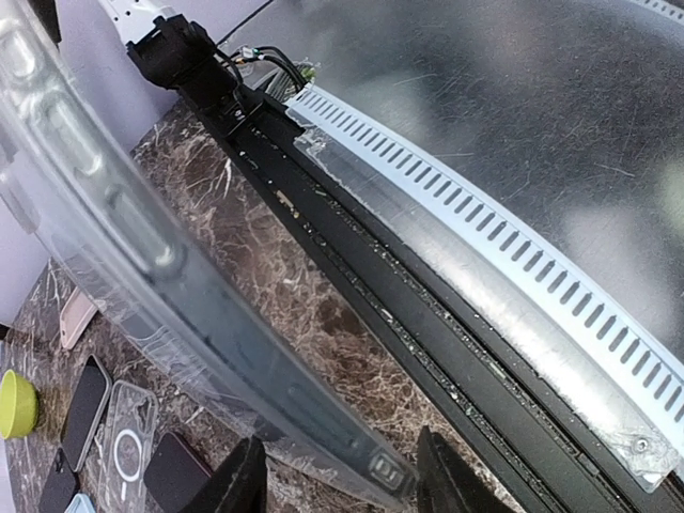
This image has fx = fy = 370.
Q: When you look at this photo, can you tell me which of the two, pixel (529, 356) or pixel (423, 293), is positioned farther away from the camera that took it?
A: pixel (423, 293)
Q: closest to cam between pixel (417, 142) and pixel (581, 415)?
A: pixel (581, 415)
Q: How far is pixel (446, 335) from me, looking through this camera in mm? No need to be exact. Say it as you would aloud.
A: two hundred twenty-four millimetres
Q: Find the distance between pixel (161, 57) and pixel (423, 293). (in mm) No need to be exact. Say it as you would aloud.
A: three hundred seventy-nine millimetres
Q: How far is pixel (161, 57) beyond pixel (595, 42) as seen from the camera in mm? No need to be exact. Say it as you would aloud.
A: ninety-nine millimetres
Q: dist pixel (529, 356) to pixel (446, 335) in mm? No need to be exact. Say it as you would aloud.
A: fifty-six millimetres
